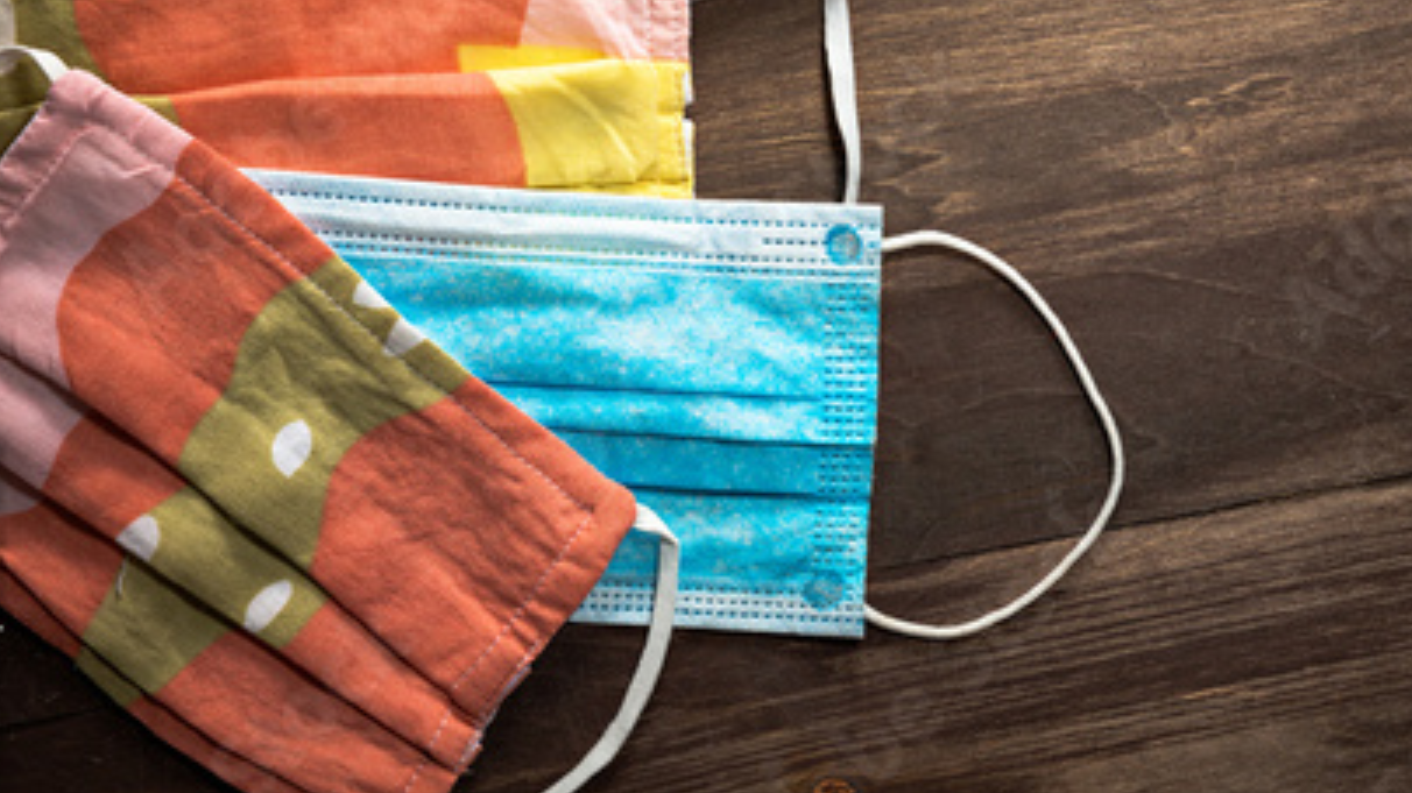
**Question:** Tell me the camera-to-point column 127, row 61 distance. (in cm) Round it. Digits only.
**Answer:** 35

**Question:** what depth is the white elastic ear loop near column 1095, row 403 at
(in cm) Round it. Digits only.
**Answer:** 38

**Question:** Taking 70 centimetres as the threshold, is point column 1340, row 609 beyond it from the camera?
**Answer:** no

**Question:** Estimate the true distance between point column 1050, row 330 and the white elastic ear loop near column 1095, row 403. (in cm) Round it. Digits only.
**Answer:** 2

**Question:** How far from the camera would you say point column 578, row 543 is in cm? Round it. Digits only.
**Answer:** 35

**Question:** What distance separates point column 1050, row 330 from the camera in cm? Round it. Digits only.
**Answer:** 38

